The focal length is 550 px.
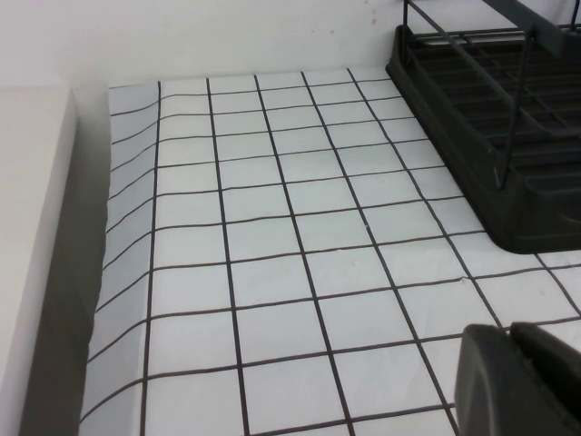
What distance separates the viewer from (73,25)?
53.0cm

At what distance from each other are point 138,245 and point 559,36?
287 mm

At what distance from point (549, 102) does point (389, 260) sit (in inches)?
11.29

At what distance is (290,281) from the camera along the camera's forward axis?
14.19 inches

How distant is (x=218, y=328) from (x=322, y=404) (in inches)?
3.09

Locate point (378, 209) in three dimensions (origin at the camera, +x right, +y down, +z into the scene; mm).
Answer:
(66, -10, 421)

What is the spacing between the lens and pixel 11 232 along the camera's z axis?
0.393 metres

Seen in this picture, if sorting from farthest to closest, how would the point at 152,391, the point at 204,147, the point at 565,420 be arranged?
the point at 204,147
the point at 152,391
the point at 565,420

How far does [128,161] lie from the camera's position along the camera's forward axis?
47.0 cm

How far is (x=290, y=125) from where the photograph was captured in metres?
0.519

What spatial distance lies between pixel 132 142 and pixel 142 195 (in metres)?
0.085

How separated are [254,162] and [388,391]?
240 millimetres

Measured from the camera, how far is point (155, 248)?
1.256 feet

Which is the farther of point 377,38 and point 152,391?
point 377,38

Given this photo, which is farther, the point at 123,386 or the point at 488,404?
the point at 123,386

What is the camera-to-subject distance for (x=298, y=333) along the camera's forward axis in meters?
0.326

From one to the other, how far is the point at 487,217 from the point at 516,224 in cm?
2.8

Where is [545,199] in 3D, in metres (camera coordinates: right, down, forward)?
(0.164, -0.015, 0.362)

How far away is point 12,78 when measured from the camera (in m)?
0.554

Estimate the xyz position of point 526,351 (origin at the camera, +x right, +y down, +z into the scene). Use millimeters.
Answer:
(42, 23, 99)

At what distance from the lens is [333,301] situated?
34.7cm

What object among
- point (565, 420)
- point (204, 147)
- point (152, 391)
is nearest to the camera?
point (565, 420)

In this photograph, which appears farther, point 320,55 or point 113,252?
point 320,55
